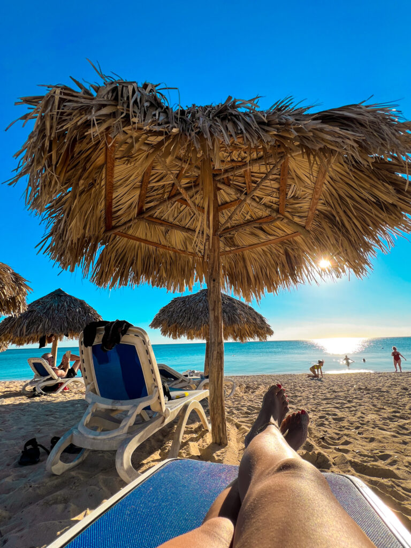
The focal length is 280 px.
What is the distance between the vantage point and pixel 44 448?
89.0 inches

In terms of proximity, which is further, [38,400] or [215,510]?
[38,400]

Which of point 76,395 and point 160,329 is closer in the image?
point 76,395

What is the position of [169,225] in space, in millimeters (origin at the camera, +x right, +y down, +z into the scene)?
(-409, -554, 3123)

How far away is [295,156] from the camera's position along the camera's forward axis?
8.09 feet

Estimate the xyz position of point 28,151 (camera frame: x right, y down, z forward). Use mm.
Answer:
(-1133, -787, 1767)

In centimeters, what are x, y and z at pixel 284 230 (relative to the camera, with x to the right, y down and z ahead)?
(106, -58, 370)

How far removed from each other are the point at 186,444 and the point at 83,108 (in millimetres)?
2842

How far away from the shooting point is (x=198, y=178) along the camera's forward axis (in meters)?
2.90

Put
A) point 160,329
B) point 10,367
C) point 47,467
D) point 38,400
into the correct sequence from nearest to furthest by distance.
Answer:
point 47,467 < point 38,400 < point 160,329 < point 10,367

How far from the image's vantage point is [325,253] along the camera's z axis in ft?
11.6

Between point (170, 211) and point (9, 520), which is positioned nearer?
point (9, 520)

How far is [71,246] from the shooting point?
2984mm

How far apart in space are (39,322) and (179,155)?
23.9ft

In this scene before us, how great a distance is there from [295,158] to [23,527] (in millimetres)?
3122

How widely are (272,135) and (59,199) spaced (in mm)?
1917

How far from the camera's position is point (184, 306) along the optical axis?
8.59m

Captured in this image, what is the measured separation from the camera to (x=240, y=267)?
4.34m

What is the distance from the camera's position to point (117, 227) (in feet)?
9.75

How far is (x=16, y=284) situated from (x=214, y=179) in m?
6.58

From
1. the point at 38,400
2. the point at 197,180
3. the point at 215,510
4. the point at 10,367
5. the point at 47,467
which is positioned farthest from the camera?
the point at 10,367

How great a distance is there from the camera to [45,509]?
1565 mm

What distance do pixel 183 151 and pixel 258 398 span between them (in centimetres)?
464
